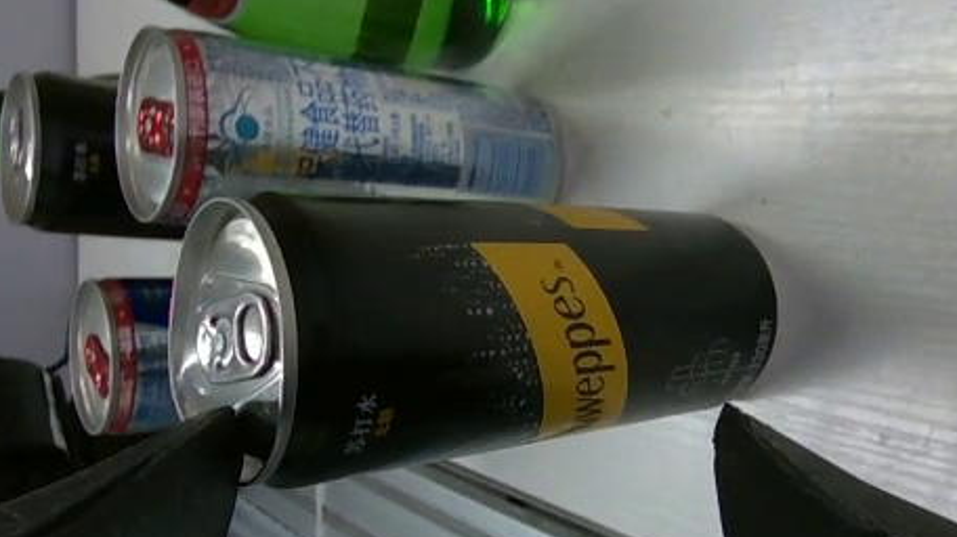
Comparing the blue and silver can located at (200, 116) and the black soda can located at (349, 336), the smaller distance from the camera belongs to the black soda can.
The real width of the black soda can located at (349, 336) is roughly 0.051 m.
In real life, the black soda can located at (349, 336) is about 0.148 m long.
